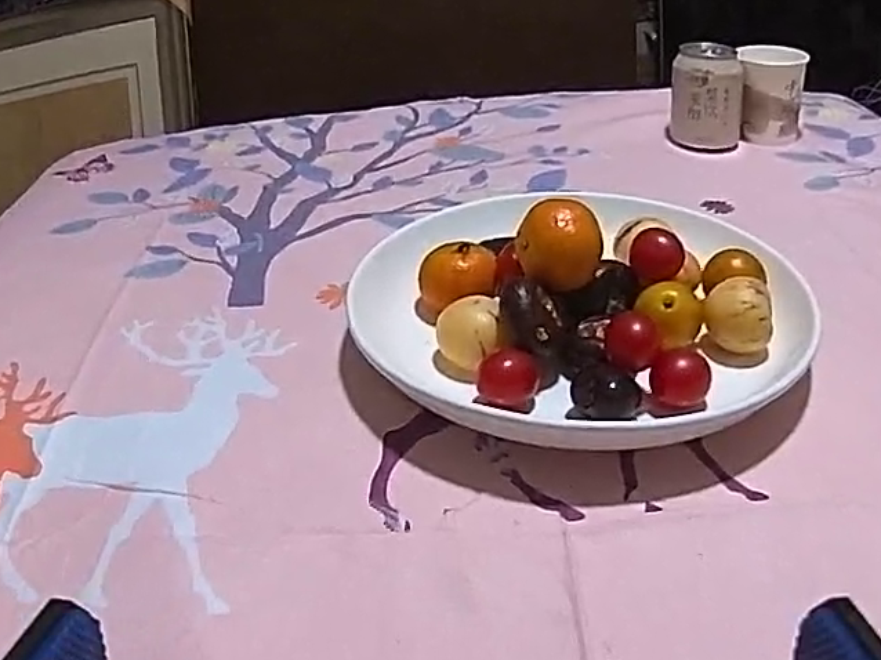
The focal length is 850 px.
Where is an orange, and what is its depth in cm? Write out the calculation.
Location: (555, 246)
Edges: (540, 283), (580, 201)
Size in the image = √((580 - 540)² + (283 - 201)²) = 91 px
Physical size ≈ 4.7 cm
Distance from the camera = focal length · physical size / size in the image = 850 · 4.7 / 91 = 43.9 cm
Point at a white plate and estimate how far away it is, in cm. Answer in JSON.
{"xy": [379, 271], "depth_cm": 49.2}
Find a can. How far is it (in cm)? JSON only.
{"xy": [709, 78], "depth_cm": 68.9}
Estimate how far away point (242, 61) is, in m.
1.467
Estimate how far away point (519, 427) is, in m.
0.360
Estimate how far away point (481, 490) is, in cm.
38.0
